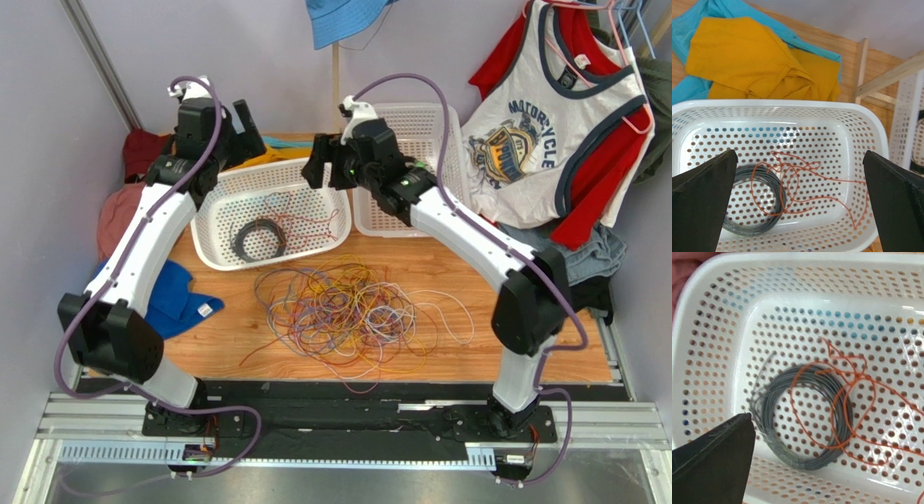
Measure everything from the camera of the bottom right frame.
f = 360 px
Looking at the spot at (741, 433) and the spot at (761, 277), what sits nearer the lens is the spot at (741, 433).
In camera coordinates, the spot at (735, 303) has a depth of 18 in.
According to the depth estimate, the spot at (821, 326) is 16 in from the camera.
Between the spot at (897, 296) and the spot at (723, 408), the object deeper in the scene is the spot at (723, 408).
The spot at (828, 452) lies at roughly 15 in from the camera.
